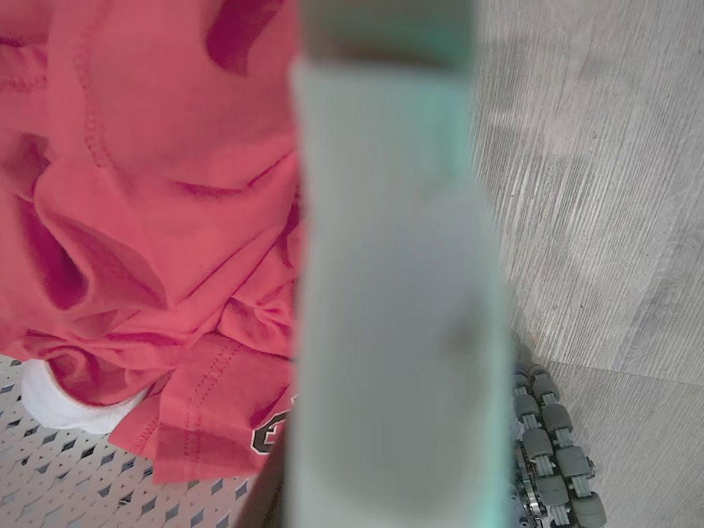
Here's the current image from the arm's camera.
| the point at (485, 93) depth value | 34 cm. |
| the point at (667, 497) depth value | 44 cm. |
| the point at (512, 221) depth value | 37 cm. |
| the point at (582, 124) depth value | 33 cm. |
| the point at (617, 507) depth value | 45 cm. |
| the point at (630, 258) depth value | 35 cm. |
